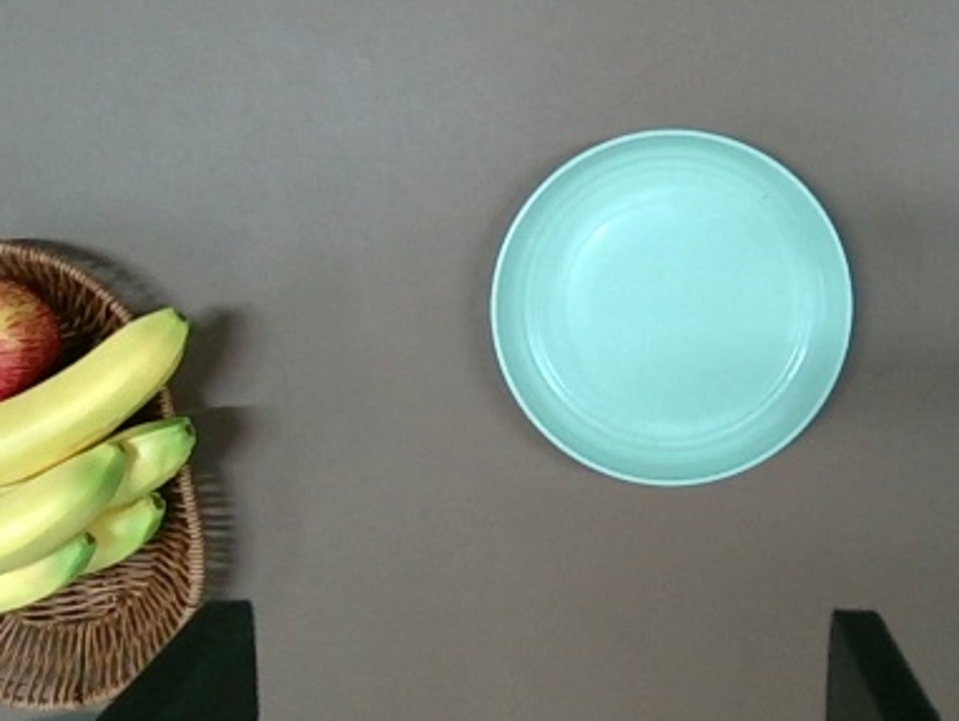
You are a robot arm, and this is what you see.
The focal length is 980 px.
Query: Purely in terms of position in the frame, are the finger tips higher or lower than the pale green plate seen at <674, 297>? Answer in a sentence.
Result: The finger tips are lower in the frame.
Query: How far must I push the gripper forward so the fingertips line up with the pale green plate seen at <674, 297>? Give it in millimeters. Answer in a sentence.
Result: The along-axis distance from the fingertips to the pale green plate seen at <674, 297> works out to 396 mm.
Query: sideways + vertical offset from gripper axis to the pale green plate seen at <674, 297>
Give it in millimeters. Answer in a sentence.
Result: The lateral and vertical move bringing the gripper in line with the pale green plate seen at <674, 297> is 49 mm to the right and 27 mm up.
